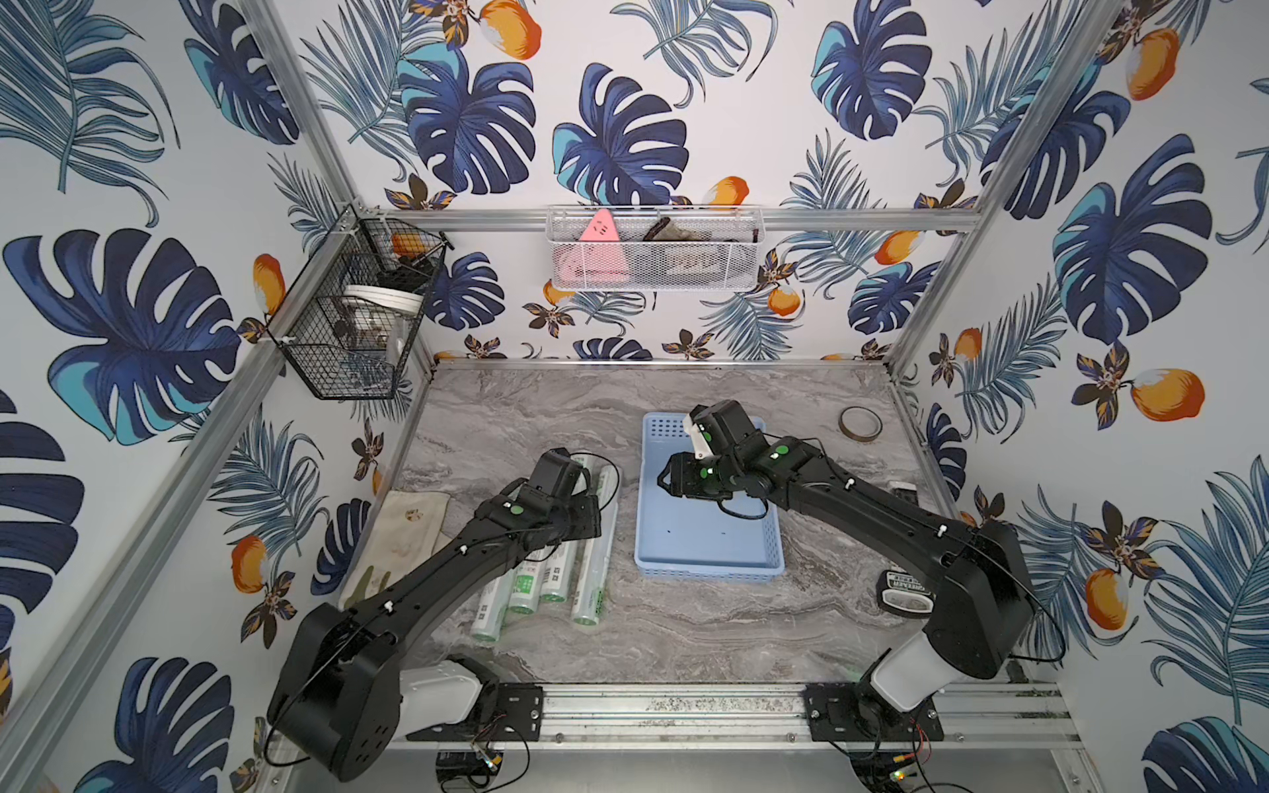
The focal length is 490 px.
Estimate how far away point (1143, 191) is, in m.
0.658
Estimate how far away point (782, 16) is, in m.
0.721
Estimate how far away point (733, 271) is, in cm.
90.5
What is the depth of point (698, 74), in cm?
78.0
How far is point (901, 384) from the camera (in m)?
1.257
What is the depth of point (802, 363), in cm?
128.2
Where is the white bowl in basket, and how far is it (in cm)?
(398, 299), 81.6 cm
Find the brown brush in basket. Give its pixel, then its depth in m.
(663, 230), 0.923 m
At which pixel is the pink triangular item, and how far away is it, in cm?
(602, 226), 90.0 cm
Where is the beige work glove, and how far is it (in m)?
(406, 523), 0.966 m
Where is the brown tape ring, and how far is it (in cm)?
(852, 434), 110.2 cm
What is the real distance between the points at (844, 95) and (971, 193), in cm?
33.7
